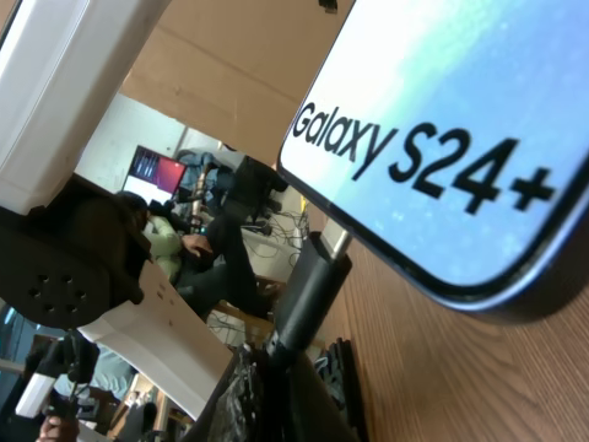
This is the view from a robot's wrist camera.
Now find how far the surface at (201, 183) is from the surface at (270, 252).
768 mm

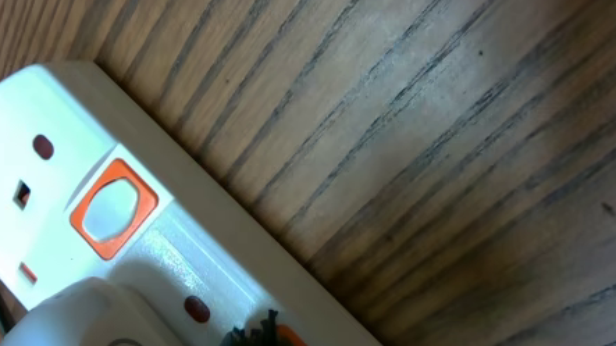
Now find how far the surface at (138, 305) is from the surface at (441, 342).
70 mm

